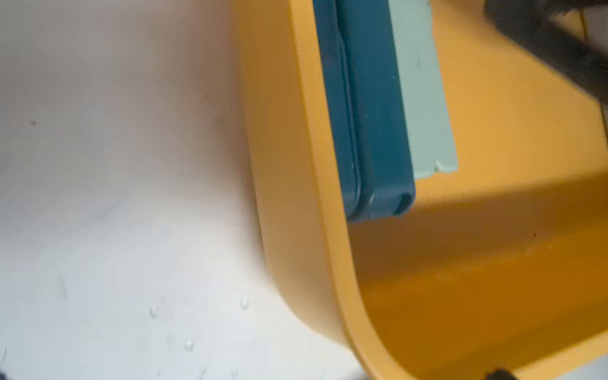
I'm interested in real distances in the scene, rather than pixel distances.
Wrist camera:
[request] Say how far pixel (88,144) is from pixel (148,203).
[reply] 3.1 cm
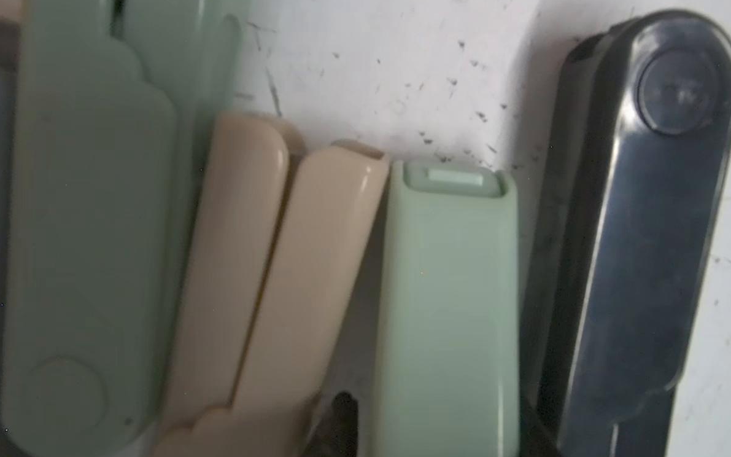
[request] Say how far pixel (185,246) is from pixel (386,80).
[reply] 5.8 cm
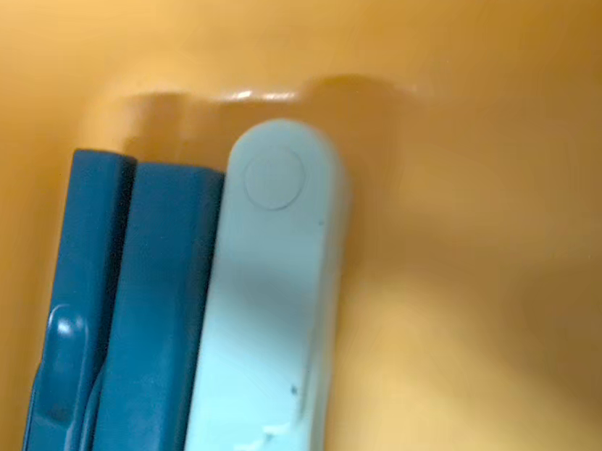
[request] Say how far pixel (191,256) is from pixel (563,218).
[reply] 9.1 cm
